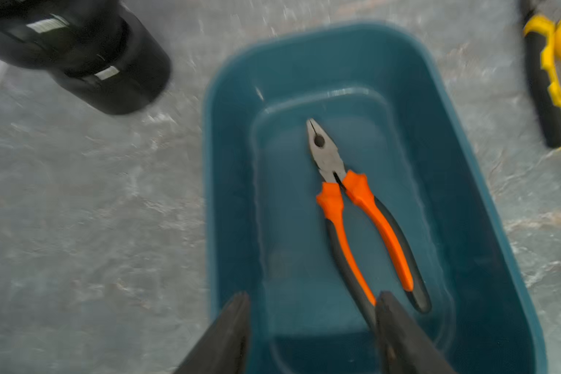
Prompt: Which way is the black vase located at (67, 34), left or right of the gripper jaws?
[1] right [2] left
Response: 2

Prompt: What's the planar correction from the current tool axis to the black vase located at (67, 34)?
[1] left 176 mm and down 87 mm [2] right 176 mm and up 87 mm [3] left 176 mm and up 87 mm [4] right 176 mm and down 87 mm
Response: 3

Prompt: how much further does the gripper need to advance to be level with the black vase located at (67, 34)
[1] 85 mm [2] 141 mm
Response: 2

